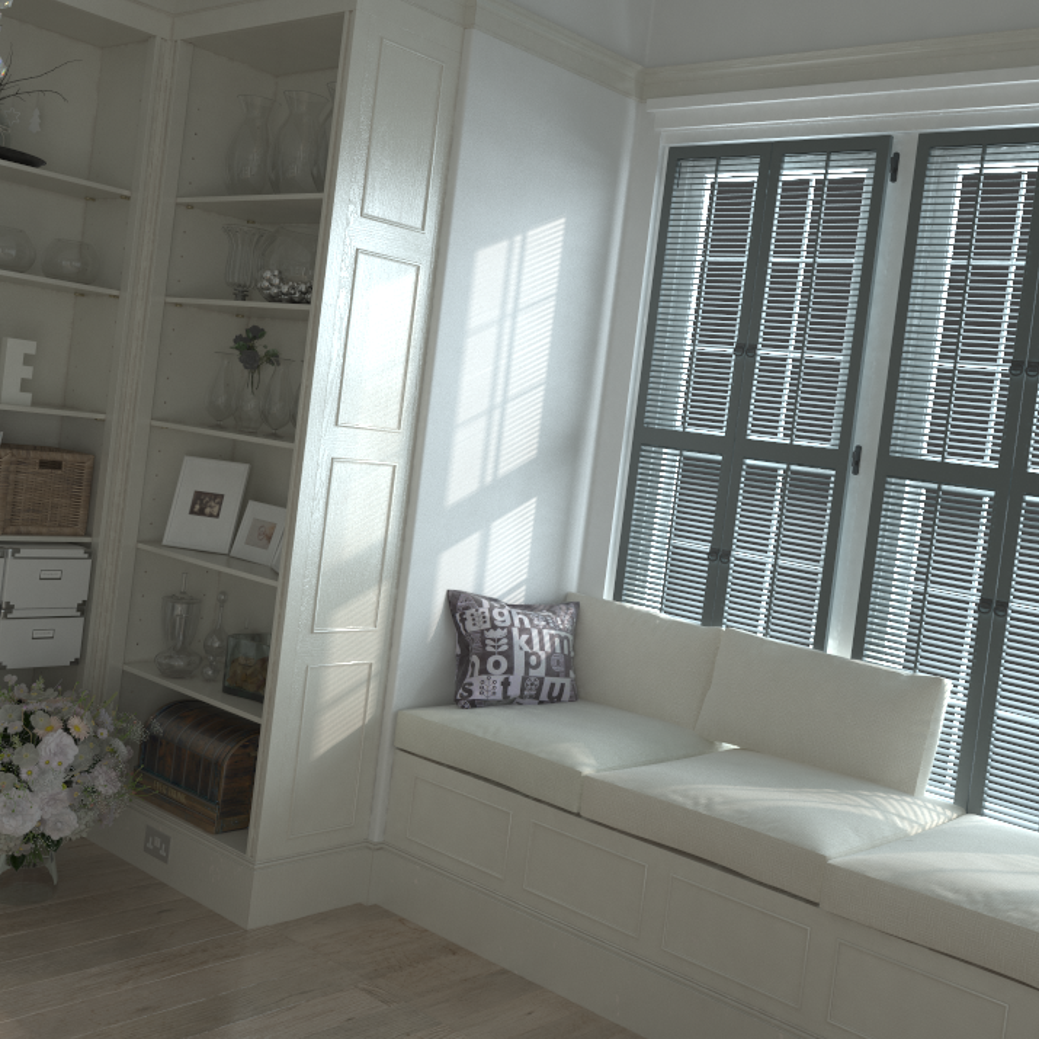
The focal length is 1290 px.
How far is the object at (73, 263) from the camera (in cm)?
421.7
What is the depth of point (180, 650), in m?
4.128
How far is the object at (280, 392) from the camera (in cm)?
413.1
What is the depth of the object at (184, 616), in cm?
434.1
